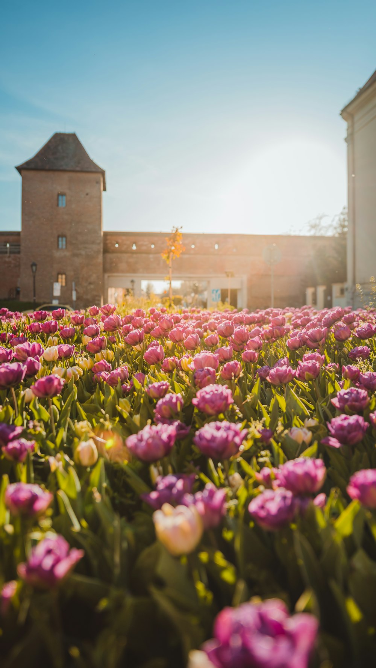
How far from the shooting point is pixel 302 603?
0.57 metres

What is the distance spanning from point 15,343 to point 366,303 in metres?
3.78

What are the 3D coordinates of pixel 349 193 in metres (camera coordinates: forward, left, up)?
(16.03, -6.30, 5.50)

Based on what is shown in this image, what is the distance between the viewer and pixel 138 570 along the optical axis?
73 cm

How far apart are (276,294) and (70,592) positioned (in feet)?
102

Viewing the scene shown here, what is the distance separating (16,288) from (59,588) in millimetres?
35210

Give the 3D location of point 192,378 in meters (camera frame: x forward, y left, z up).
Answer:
(1.68, -0.02, -0.18)

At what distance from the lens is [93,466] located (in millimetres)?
1114

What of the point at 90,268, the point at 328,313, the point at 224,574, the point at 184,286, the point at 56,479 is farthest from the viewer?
the point at 184,286

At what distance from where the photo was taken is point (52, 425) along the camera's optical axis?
4.19ft

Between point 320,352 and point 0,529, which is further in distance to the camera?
point 320,352

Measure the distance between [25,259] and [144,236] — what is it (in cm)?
861

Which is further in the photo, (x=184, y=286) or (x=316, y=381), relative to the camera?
(x=184, y=286)

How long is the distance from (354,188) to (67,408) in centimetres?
1700

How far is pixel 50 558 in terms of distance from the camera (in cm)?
58

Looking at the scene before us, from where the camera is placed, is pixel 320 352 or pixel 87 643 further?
pixel 320 352

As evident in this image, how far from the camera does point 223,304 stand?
42.2 ft

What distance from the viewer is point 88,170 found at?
30156mm

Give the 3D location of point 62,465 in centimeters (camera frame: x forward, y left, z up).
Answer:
(106, 32, -34)

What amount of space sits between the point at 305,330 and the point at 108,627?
2.30m

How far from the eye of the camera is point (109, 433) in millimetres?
1268

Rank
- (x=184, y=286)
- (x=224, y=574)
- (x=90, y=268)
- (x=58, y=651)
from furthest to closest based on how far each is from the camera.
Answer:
(x=184, y=286) > (x=90, y=268) > (x=224, y=574) > (x=58, y=651)

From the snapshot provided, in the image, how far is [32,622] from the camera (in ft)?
2.15
